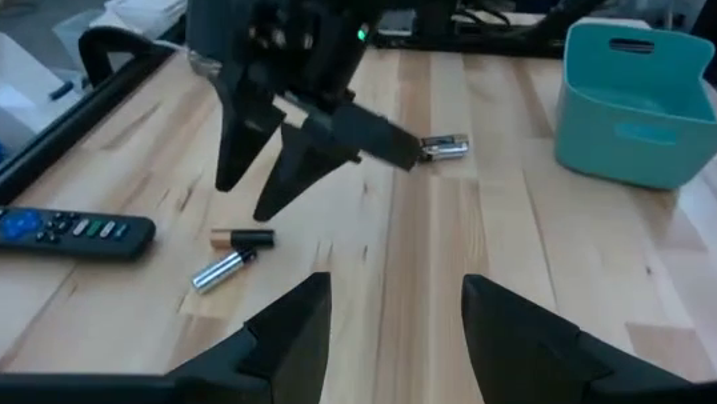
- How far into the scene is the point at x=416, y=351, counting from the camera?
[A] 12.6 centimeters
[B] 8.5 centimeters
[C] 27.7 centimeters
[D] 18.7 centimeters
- [C] 27.7 centimeters
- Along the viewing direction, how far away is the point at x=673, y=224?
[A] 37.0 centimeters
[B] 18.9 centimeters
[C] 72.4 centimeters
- [A] 37.0 centimeters
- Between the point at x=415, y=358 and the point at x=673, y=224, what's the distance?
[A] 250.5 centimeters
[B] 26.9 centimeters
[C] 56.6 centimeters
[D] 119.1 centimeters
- [B] 26.9 centimeters
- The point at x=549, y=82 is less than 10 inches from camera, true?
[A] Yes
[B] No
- [B] No
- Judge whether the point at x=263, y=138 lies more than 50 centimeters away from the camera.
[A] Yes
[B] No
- [B] No
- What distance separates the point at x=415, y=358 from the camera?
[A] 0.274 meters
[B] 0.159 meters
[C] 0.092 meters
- [A] 0.274 meters
